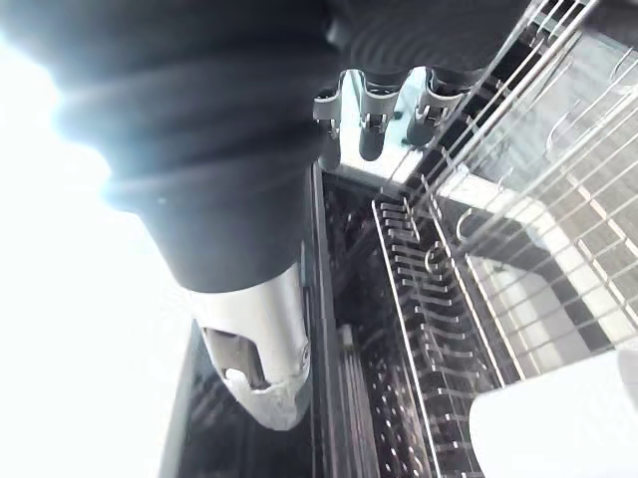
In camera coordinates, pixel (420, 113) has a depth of 15 cm.
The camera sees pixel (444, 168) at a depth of 50 cm.
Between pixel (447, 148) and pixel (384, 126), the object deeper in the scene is pixel (447, 148).
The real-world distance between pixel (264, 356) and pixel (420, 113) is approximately 14 cm.
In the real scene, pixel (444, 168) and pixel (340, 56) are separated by 50 cm, point to point.
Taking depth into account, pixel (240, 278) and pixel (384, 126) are 14 cm apart.
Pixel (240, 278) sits 6 cm from the camera.
